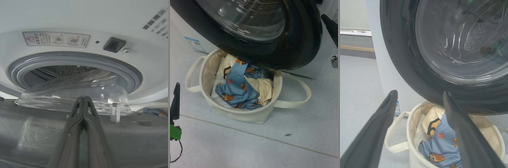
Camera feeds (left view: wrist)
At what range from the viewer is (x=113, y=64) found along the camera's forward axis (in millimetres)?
184

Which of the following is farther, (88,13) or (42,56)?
(42,56)

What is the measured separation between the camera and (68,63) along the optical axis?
0.19 meters

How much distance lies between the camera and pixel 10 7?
9.5 centimetres

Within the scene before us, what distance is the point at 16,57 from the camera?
0.658 ft

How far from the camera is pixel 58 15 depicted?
9.9cm

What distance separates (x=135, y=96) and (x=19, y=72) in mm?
307

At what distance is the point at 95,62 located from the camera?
7.26 inches

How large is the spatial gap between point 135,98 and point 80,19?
315mm

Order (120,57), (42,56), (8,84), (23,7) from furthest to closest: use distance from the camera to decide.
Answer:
(8,84)
(42,56)
(120,57)
(23,7)

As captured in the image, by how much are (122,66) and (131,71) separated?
0.072ft

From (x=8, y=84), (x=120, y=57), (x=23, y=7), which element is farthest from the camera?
(x=8, y=84)

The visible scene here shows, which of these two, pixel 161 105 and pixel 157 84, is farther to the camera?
pixel 161 105

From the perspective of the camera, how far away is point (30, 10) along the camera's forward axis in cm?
9.6

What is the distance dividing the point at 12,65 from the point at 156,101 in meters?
0.37

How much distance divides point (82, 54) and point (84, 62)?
18mm

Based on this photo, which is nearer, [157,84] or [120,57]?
[120,57]

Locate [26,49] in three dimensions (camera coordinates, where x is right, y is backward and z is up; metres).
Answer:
(-0.088, -0.174, 0.053)

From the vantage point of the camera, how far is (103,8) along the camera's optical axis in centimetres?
8.9

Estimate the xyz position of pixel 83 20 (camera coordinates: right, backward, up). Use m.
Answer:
(-0.001, -0.102, 0.057)

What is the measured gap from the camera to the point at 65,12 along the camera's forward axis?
0.315 ft

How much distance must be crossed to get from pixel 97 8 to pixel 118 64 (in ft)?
0.34

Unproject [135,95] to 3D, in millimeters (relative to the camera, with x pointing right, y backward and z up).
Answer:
(147, -325, -33)
